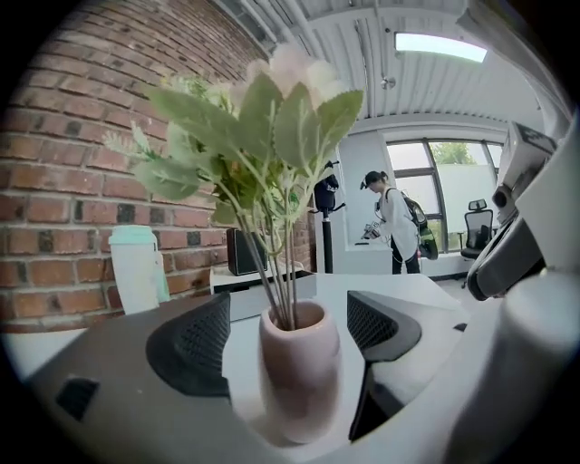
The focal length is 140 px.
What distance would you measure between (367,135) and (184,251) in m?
3.024

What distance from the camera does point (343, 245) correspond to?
1.052 metres

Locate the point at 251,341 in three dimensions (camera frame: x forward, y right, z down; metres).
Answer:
(0.186, -0.066, 0.185)

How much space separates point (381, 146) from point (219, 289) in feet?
9.576

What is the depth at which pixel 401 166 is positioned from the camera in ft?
6.553

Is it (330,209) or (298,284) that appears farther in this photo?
(330,209)

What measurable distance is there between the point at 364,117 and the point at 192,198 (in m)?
3.065

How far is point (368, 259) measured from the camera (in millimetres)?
968

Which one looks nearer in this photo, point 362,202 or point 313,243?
point 313,243

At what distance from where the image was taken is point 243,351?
0.162 meters

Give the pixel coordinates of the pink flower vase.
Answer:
(296, 381)

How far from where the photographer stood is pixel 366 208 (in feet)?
6.743

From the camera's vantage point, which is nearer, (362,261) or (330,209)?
(330,209)

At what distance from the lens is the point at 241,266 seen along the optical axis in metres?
0.321

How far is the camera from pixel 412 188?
192.9cm

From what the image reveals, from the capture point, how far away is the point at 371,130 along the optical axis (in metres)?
2.005

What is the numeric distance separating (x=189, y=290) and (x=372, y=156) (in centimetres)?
282.3

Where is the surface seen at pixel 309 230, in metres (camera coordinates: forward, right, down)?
(1.211, 0.163, 0.003)
